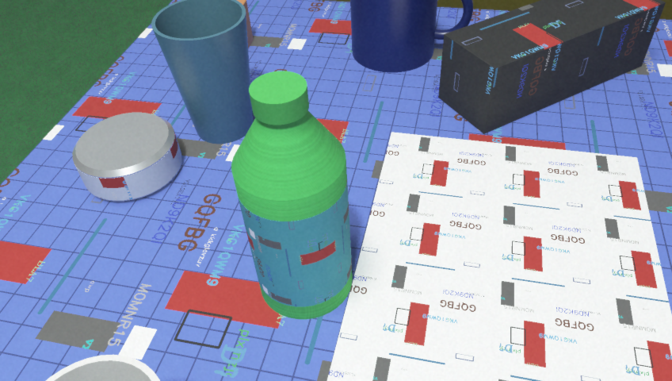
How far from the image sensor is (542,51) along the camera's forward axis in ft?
1.57

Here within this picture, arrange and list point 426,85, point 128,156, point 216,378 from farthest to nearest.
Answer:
point 426,85
point 128,156
point 216,378

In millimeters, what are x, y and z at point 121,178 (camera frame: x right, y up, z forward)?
(-171, 9, 448)

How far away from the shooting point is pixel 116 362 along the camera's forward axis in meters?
0.26

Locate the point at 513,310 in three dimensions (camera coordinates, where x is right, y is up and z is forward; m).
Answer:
(0.119, -0.080, 0.374)

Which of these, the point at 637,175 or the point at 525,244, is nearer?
the point at 525,244

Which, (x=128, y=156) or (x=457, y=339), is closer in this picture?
(x=457, y=339)

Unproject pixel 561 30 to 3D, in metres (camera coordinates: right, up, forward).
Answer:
(0.200, 0.141, 0.496)

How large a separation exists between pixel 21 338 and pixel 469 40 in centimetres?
41.8

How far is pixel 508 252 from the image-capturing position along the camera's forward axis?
0.41m

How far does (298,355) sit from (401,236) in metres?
0.12

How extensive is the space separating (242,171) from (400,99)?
28.3cm

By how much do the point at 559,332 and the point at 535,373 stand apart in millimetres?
35

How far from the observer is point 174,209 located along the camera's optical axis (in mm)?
460

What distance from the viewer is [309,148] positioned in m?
0.30

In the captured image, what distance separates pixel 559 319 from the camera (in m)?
0.37

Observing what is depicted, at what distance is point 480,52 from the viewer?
18.78 inches

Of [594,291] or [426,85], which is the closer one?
[594,291]

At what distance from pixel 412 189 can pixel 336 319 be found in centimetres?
13.7

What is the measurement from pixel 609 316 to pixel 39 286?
39.9cm

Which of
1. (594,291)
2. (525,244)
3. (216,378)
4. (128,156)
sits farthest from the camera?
(128,156)

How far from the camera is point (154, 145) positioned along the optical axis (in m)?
0.47

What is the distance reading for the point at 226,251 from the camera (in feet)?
1.39
